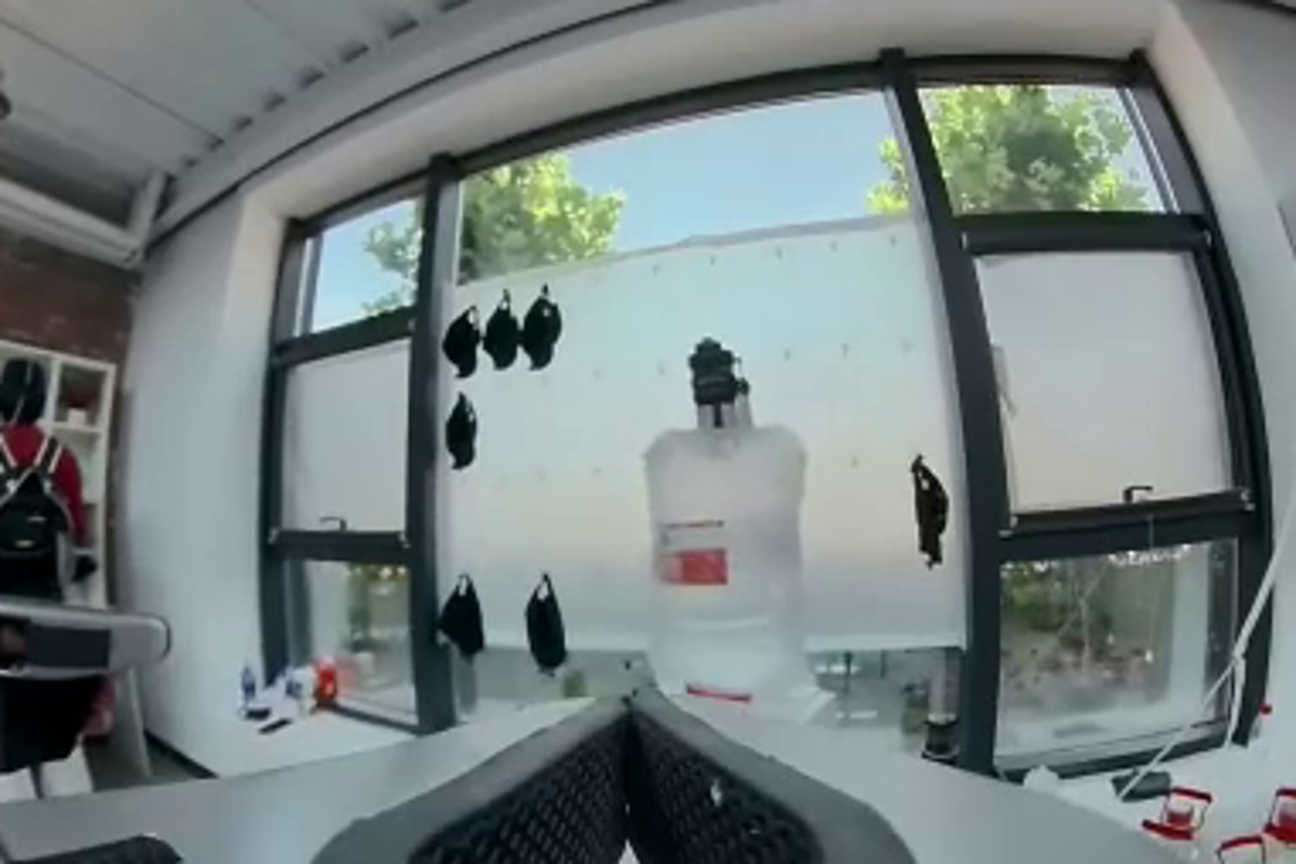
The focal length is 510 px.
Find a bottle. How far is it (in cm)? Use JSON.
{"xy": [722, 481], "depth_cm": 79.0}
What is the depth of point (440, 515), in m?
1.707
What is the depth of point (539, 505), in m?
1.615
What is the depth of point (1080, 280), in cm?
114.3
